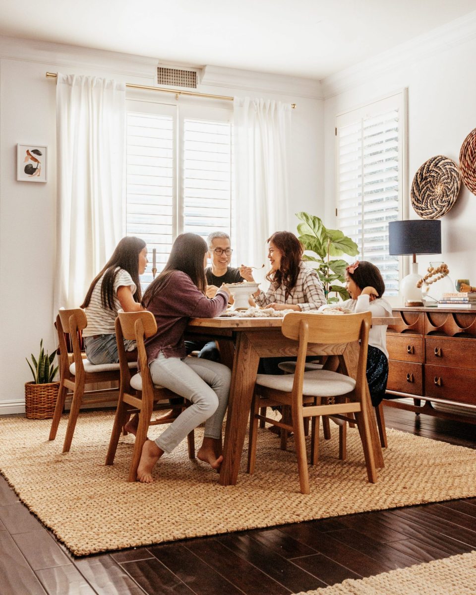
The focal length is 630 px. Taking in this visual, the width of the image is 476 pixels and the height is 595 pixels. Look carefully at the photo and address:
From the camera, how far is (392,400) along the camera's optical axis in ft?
16.2

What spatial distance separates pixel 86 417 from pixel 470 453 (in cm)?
271

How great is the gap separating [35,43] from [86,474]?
11.6 ft

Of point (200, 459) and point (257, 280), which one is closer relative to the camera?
point (200, 459)

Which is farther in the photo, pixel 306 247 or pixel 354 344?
pixel 306 247

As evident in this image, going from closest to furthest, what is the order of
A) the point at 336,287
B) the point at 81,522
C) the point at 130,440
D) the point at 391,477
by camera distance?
the point at 81,522, the point at 391,477, the point at 130,440, the point at 336,287

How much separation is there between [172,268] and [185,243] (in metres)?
0.14

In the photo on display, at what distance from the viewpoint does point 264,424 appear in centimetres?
398

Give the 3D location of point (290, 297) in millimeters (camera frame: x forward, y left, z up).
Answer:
(3912, -326, 2)

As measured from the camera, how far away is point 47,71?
5.00m

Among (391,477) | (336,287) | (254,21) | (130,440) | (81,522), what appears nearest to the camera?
(81,522)

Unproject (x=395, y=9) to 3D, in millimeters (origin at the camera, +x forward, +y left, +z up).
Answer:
(4355, -1092, 1996)

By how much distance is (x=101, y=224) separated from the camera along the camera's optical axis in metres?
5.07

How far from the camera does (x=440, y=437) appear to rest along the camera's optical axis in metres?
3.96

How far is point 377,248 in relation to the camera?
5.39 m

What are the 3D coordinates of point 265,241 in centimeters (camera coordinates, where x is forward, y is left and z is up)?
(563, -25, 50)

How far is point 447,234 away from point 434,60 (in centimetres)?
136

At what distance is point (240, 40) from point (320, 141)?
1.49 m

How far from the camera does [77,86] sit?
503 cm

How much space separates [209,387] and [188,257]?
64 centimetres

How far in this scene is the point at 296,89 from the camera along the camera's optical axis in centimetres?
593

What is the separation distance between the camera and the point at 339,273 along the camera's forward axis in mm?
5379

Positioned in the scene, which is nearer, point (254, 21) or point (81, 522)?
point (81, 522)
